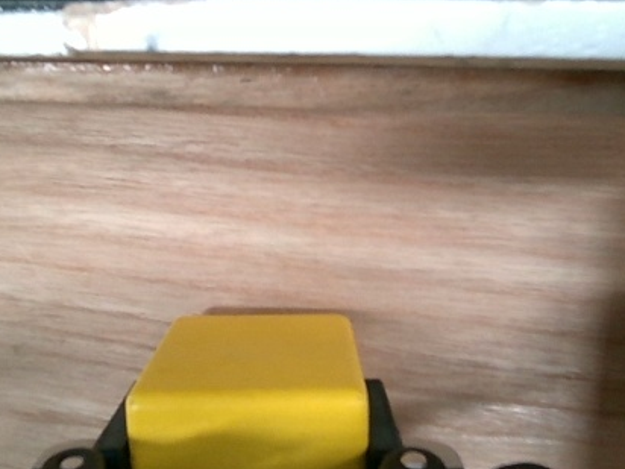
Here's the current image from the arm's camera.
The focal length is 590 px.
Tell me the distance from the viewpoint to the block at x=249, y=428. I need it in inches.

5.1 in.

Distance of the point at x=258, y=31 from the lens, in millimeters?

99 mm or so.

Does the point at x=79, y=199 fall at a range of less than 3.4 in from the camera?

No

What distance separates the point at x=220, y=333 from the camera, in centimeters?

The camera is 16.6 cm from the point at x=220, y=333.

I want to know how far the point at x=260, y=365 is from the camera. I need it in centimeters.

About 14.6 cm.

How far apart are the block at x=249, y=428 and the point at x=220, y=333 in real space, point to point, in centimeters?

Somewhere around 4.0 cm.

